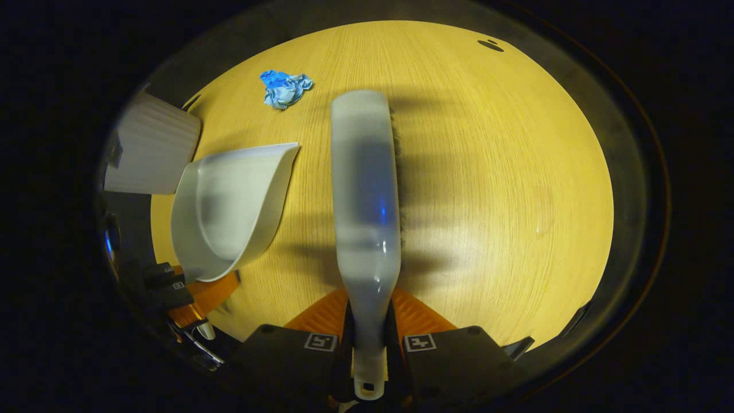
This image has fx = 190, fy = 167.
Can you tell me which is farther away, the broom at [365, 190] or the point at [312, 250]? The point at [312, 250].
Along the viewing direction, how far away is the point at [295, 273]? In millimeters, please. 157 mm.
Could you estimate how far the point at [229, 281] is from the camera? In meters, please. 0.151 m.
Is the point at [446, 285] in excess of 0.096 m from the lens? Yes.
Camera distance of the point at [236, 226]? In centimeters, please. 17.0 cm.
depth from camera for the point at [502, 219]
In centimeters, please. 12.4 cm.
